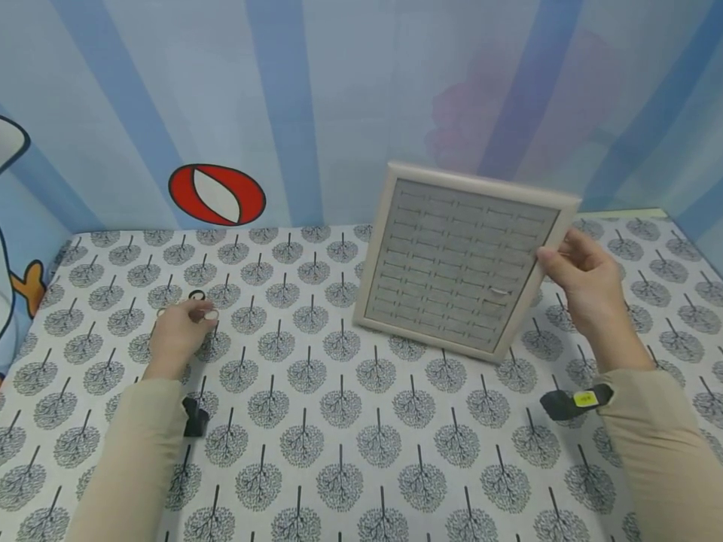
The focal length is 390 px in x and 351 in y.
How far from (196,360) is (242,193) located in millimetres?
272

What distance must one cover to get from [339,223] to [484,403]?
0.370 metres

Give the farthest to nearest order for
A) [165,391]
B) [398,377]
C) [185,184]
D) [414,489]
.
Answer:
[185,184]
[398,377]
[414,489]
[165,391]

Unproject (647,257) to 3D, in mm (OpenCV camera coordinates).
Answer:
(437, -23, 626)

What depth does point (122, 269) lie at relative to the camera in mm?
586

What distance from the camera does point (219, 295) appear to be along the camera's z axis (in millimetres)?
563

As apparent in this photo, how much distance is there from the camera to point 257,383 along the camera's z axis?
48.1 centimetres

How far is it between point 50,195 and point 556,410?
0.723 m

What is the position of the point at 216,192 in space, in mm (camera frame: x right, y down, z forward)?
(-217, -130, 569)

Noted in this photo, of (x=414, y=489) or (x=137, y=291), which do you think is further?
(x=137, y=291)

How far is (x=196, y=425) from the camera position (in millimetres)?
421

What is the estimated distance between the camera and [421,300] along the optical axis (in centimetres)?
48.7

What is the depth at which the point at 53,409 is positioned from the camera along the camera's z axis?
1.483 ft

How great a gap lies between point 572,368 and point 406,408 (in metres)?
0.222

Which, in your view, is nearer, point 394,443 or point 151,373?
point 151,373

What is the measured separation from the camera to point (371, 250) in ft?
1.550

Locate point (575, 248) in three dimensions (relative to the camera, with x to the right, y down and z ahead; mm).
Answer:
(233, -27, 441)

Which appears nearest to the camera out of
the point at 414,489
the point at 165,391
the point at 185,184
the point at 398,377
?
the point at 165,391

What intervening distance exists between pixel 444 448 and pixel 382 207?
12.16 inches

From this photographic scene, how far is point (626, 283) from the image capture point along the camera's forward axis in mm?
599

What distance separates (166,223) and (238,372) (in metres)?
0.317

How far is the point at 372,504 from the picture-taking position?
40.9 cm

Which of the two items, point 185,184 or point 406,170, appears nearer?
point 406,170
